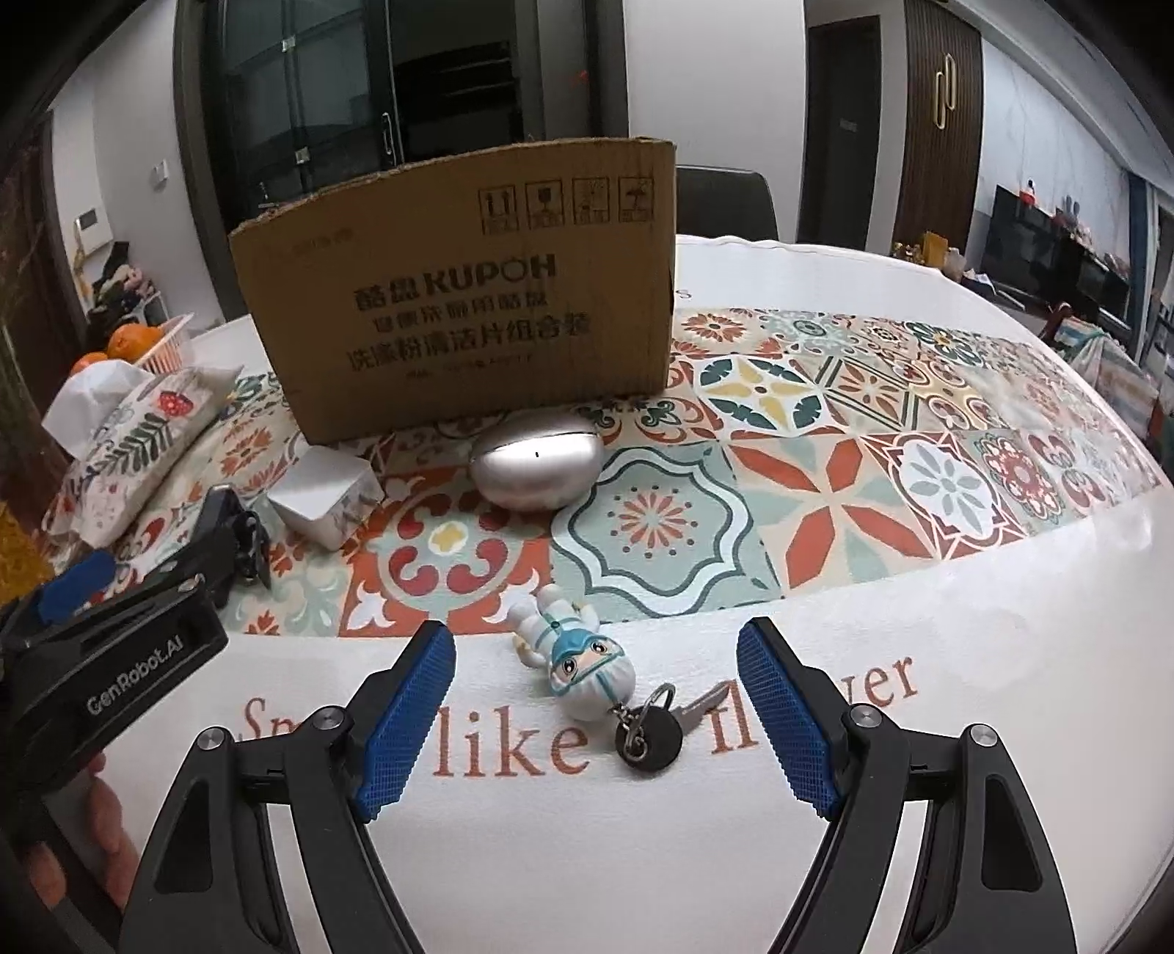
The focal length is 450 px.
Input: Would the silver egg at pixel 540,459 fit inside a box that only just holds the brown cardboard box at pixel 495,279?
Output: yes
Input: Is this statement true or false: the brown cardboard box at pixel 495,279 is larger than the silver egg at pixel 540,459 in real life?
Output: true
